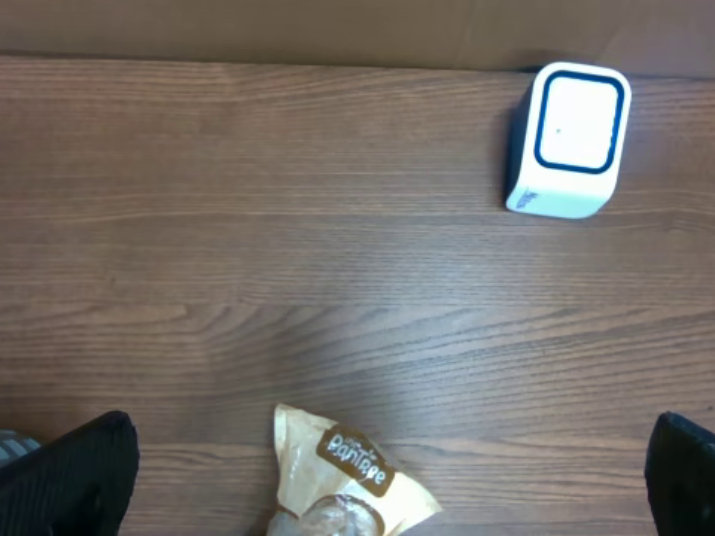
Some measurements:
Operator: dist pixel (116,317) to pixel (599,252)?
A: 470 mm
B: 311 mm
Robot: A
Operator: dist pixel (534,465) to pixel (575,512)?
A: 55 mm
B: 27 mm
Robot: A
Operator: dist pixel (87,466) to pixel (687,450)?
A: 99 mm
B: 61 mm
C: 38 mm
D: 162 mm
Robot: A
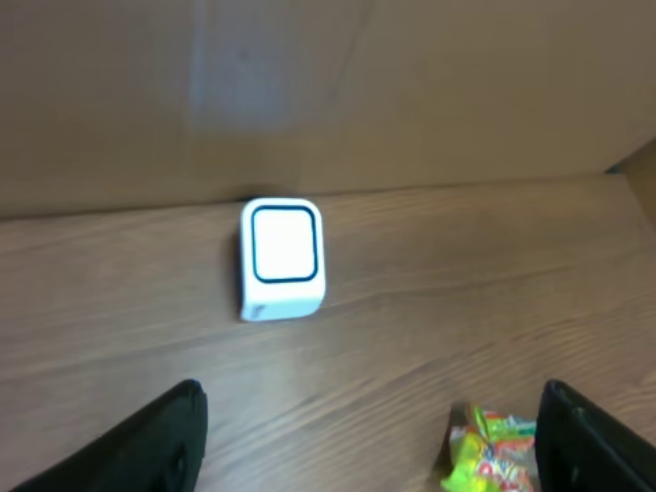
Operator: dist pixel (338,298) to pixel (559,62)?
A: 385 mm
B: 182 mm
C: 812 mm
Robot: A
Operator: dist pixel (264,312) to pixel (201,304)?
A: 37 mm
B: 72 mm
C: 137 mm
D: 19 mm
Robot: B
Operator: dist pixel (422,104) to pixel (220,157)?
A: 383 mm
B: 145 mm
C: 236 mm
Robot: C
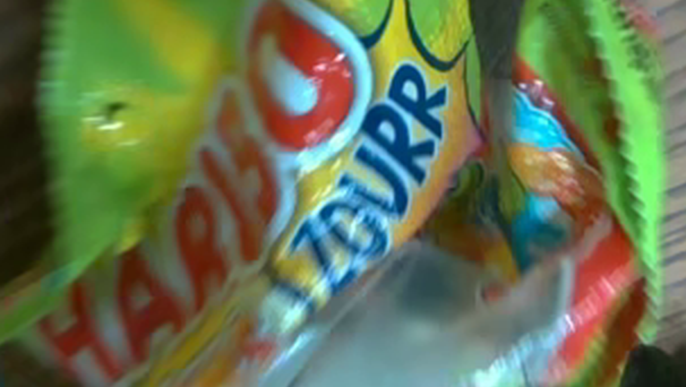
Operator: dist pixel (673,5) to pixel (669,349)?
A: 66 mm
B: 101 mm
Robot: B
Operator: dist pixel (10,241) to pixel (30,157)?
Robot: 22 mm
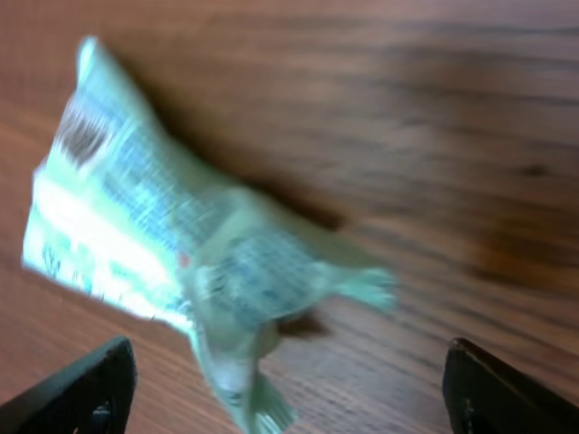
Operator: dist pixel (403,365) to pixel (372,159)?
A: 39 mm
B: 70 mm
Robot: B
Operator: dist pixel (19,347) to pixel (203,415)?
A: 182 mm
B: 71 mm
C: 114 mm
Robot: C
